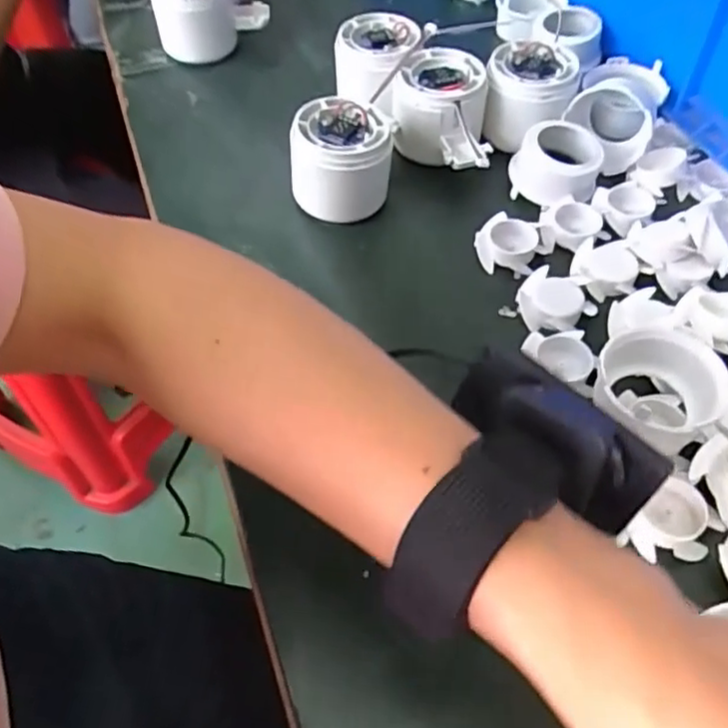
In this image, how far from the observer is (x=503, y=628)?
16.8cm

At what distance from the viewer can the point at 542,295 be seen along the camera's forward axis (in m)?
0.346

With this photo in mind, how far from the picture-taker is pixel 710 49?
39.6 cm

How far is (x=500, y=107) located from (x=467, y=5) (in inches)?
8.39

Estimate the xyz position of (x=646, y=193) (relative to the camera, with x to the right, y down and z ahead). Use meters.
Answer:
(0.171, -0.103, 0.393)

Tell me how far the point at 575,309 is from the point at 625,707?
22.4cm

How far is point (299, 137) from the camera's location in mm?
359

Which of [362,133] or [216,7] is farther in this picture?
[216,7]

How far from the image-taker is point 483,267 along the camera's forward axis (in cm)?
37.2

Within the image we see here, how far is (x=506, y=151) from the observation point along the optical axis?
42.1 centimetres

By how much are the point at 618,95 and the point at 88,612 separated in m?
0.475

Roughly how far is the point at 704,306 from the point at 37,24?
1280 millimetres

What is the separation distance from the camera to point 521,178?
39.7cm

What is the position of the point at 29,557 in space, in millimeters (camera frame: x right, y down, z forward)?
(-235, 136, 459)

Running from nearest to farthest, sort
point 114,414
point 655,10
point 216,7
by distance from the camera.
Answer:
point 216,7
point 655,10
point 114,414

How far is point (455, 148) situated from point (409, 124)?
0.032m

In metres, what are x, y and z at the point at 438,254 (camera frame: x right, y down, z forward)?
(0.044, -0.065, 0.383)

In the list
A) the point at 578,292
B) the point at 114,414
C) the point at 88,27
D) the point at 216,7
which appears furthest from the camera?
the point at 88,27

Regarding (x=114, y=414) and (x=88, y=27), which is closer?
(x=114, y=414)

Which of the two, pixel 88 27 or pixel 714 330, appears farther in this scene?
pixel 88 27

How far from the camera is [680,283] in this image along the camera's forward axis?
354 mm

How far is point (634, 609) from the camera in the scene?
6.30 inches

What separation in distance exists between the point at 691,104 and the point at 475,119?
142 millimetres
